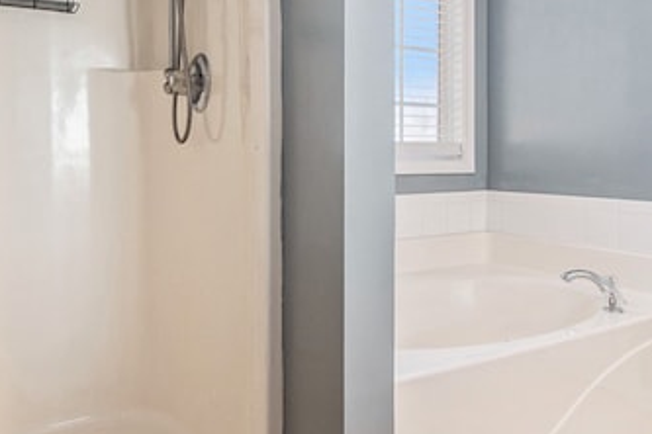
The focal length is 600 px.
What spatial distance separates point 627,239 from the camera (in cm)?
245

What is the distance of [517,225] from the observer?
2.93 metres

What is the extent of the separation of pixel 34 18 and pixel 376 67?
4.37 feet

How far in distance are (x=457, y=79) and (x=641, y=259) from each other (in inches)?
47.4

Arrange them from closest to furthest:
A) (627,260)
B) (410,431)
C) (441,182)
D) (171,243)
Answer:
1. (410,431)
2. (171,243)
3. (627,260)
4. (441,182)

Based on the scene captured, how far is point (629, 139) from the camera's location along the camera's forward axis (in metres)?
2.45

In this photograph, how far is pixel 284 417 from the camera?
145 centimetres

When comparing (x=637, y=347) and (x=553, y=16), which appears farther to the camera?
(x=553, y=16)

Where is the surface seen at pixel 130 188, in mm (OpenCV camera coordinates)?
(-702, -105, 2153)

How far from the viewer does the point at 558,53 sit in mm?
2714

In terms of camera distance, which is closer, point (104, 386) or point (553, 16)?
point (104, 386)

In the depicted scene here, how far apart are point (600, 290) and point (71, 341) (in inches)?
76.0

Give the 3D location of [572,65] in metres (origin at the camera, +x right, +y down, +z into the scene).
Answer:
(1.10, -0.68, 2.66)

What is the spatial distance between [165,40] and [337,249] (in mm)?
1247

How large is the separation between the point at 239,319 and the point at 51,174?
94 centimetres

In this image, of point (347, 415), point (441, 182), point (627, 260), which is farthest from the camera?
point (441, 182)

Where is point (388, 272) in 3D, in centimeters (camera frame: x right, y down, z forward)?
(13, 11, 125)

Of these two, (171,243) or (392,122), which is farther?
(171,243)

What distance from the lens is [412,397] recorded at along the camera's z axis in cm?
150

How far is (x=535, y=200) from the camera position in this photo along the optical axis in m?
2.84

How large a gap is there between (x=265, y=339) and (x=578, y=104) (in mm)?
1919

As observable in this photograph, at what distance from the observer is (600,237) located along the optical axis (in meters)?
2.55

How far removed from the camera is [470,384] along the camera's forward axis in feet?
5.22
